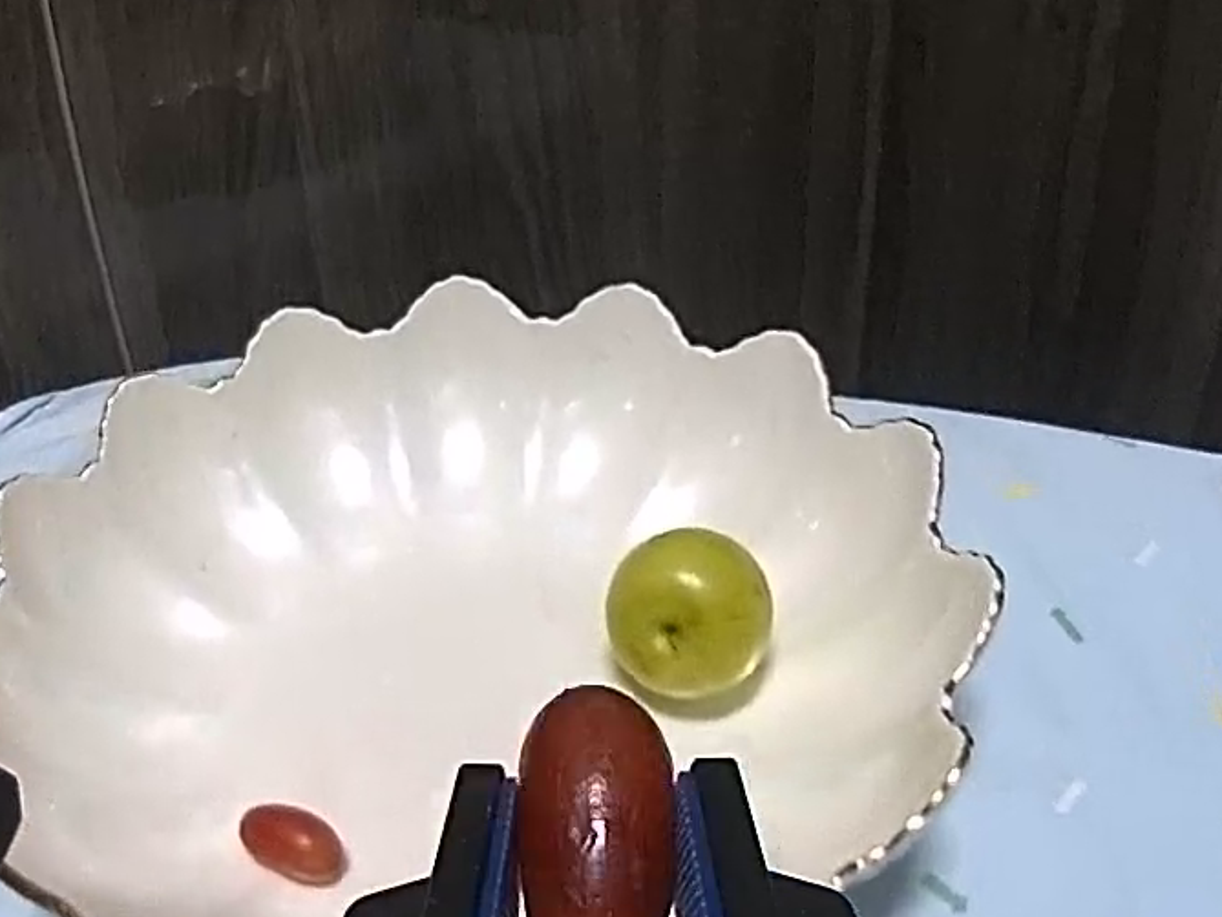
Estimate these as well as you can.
Which way, up or down in the image, would the green round fruit at pixel [687, 612] have to slide to end up at the small red fruit at pixel [287, 844]? Down
Holding the camera still, in which sideways direction must the small red fruit at pixel [287, 844] be moved to be centred in the image? Right
When the red-brown oblong fruit at pixel [600, 828] is moved over to the green round fruit at pixel [687, 612], does it end up farther from the camera or closer to it? Farther
In terms of the image's left and right, which way does the small red fruit at pixel [287, 844] go to reach the red-brown oblong fruit at pixel [600, 828]? Right
For grasp planning: is the width of the green round fruit at pixel [687, 612] more than 7 cm? Return a boolean. False
To get to the small red fruit at pixel [287, 844], must the green round fruit at pixel [687, 612] move right or left in the picture? Left
